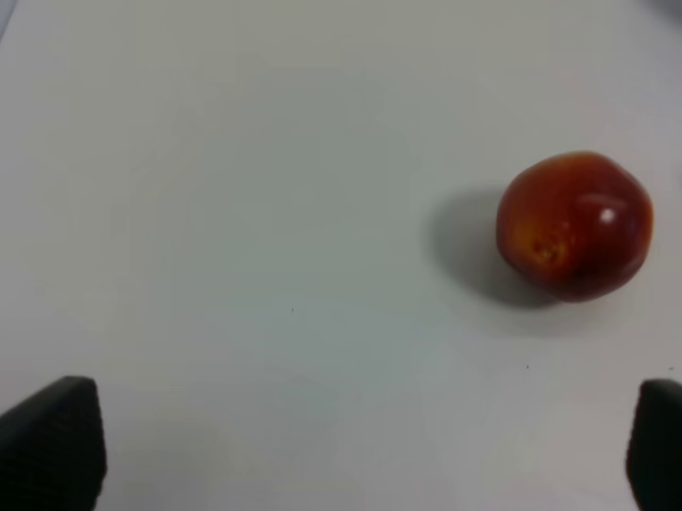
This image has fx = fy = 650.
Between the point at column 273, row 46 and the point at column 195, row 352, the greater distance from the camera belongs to the point at column 273, row 46.
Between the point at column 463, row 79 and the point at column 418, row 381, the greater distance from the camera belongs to the point at column 463, row 79.
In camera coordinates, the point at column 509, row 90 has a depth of 0.430m.
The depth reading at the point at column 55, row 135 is 0.418m.
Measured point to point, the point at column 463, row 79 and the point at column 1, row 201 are 0.300m apart.
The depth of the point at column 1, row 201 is 0.394m.
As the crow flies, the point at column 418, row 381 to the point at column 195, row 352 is 0.119m.
